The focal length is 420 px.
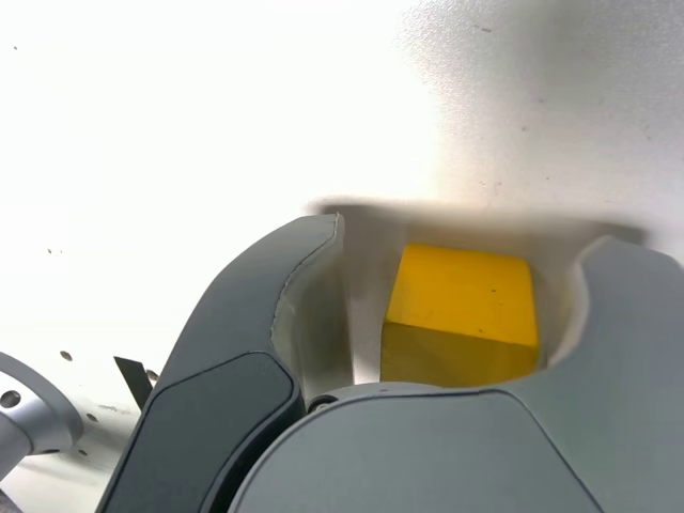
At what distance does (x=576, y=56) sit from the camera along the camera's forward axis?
3.94 inches

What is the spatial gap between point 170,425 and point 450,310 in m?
0.08

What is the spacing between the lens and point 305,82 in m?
0.12

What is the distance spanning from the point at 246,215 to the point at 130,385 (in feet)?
0.54

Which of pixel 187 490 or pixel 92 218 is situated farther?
pixel 92 218

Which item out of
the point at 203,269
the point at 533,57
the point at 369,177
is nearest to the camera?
the point at 533,57

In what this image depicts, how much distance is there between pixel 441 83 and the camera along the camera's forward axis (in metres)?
0.11

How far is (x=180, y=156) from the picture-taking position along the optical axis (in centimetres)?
15.0

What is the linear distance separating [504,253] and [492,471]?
0.313 ft

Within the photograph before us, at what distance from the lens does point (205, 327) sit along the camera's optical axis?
0.08 metres

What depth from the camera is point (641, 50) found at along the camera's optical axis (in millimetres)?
96

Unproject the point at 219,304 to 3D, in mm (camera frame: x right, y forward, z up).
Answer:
(-25, 87, -10)

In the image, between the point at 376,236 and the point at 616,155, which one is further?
the point at 376,236

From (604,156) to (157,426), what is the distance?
0.12 metres

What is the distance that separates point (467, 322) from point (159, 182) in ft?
0.40

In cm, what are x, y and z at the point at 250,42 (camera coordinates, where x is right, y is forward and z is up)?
(-2.6, 12.1, 6.3)

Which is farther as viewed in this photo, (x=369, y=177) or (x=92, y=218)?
(x=92, y=218)

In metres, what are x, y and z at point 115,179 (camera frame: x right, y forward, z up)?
(-0.088, 0.164, 0.031)

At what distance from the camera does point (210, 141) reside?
143 mm

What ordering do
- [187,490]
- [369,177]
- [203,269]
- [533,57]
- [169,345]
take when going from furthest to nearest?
[169,345] > [203,269] > [369,177] > [533,57] > [187,490]

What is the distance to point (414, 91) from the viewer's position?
0.378 ft

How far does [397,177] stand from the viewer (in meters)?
0.13

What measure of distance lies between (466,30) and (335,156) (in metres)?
0.05
